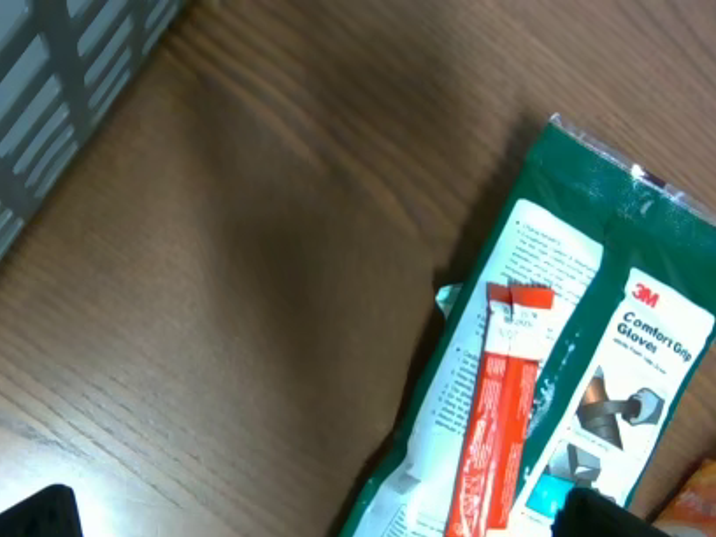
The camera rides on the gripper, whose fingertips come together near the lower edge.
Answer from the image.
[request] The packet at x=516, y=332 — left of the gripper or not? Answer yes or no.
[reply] no
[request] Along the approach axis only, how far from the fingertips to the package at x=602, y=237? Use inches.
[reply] roughly 7.6 inches
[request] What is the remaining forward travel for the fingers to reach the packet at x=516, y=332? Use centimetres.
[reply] roughly 16.7 centimetres
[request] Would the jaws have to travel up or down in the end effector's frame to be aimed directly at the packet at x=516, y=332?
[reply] down
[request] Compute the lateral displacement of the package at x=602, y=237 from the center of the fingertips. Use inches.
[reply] 5.5 inches right
